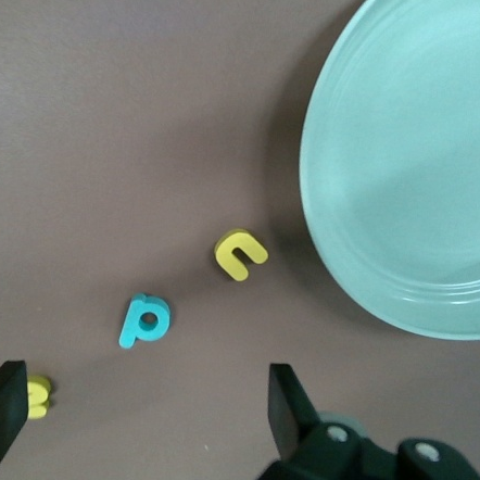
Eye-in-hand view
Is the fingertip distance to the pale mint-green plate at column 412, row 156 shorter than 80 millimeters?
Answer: No
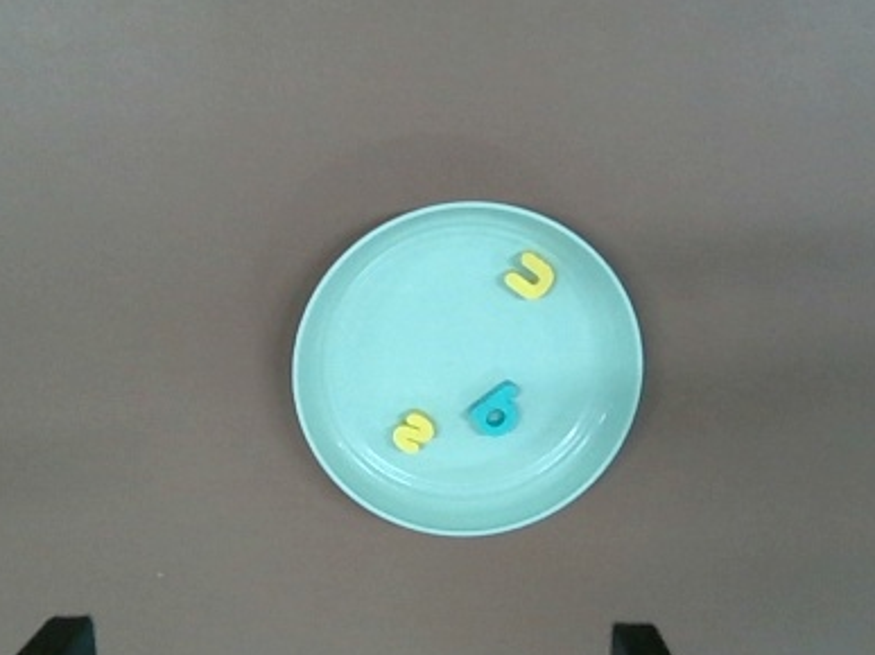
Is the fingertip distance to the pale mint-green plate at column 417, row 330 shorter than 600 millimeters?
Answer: Yes
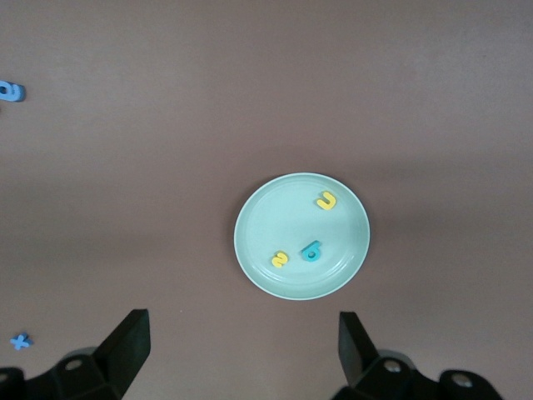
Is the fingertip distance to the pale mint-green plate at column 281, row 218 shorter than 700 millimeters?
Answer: Yes
